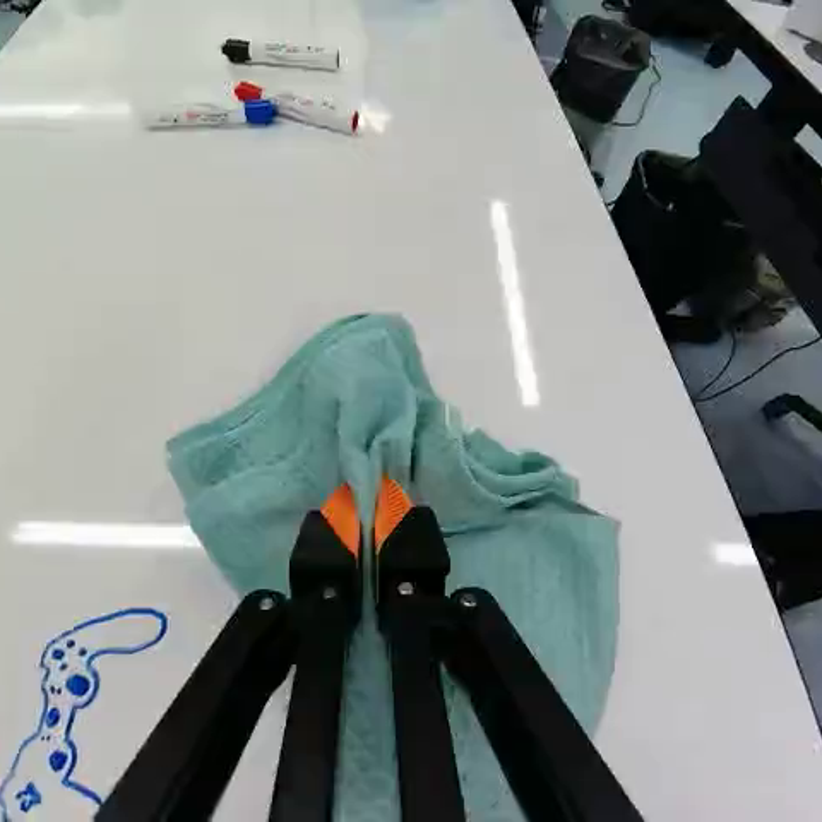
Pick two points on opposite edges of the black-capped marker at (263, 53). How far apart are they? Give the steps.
True size ≈ 12.2 cm
Edges: (221, 50), (339, 60)
Apparent size = √((339 − 221)² + (60 − 50)²) = 118 px
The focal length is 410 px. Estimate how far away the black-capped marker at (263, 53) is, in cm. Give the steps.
Distance = focal length × true size ÷ apparent size = 410 × 12.2 ÷ 118 = 42.4 cm
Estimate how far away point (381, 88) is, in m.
0.415
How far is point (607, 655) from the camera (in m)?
0.190
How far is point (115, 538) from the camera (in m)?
0.209
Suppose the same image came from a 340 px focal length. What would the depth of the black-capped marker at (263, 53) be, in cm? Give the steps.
Distance = focal length × true size ÷ apparent size = 340 × 12.2 ÷ 118 = 35.2 cm
